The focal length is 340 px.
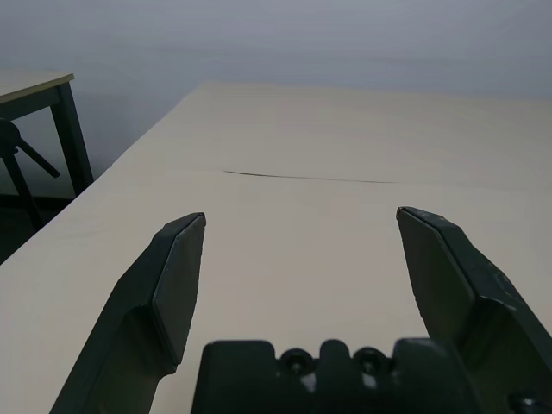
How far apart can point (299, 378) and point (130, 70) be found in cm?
113.8

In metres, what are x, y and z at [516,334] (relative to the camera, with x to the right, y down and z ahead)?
(0.049, 0.025, 0.069)

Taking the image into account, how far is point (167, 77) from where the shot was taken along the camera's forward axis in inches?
39.14

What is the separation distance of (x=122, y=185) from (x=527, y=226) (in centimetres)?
47.2

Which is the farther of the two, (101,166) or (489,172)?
(101,166)

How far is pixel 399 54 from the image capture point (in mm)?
842

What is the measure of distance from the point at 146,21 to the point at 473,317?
108.1 centimetres

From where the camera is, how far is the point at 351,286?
0.280 metres

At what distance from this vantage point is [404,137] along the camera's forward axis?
59.9 cm

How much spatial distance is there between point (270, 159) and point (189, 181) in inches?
5.00

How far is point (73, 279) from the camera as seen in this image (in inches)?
10.58

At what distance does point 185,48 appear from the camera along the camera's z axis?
3.077 ft

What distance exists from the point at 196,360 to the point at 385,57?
0.858 m

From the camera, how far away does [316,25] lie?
2.766 feet

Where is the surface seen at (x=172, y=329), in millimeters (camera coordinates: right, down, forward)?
(-26, 30, 85)

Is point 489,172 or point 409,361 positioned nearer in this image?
point 409,361

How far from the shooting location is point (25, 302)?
246 millimetres

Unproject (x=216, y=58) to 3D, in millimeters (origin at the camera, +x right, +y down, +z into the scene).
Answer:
(-169, -417, 934)

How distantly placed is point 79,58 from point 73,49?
26 mm

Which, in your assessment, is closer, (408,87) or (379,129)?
(379,129)

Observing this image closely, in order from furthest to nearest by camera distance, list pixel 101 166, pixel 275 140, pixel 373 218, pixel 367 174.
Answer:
pixel 101 166
pixel 275 140
pixel 367 174
pixel 373 218

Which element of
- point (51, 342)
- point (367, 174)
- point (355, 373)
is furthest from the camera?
point (367, 174)

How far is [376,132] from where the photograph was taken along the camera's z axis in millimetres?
614
